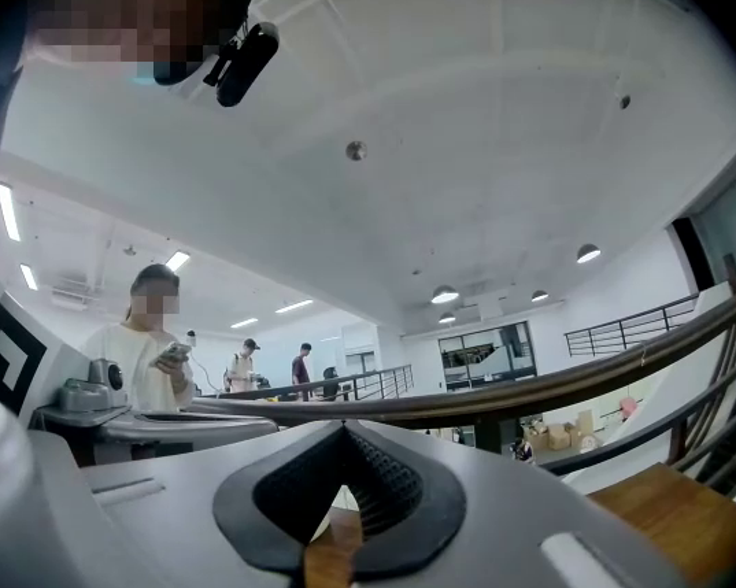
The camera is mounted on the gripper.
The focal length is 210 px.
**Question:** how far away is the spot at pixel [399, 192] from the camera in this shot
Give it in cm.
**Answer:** Roughly 290 cm from the viewpoint.

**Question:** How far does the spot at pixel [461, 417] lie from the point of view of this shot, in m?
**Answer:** 0.37 m.

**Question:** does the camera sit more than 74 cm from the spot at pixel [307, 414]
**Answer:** No.

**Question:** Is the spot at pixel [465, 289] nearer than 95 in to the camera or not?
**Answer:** No.

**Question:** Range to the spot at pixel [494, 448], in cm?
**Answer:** About 37 cm from the camera.

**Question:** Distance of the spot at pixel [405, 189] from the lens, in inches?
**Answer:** Somewhere near 113 in.

